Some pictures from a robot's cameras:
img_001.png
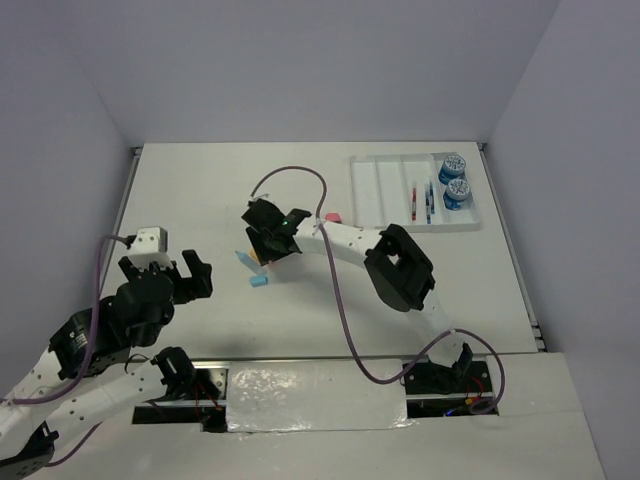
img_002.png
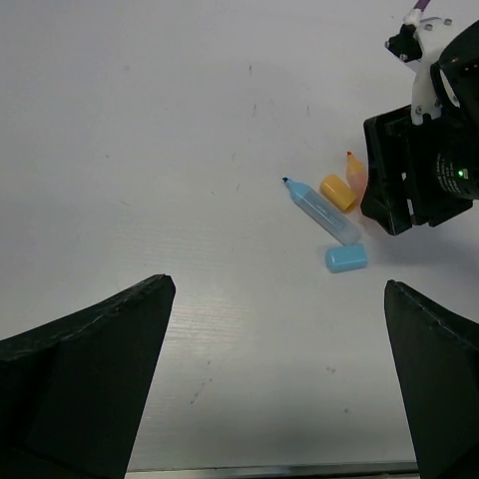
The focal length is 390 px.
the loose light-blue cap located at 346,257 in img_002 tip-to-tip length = 4 cm.
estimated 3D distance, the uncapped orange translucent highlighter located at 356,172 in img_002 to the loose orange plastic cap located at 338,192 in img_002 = 4 cm.
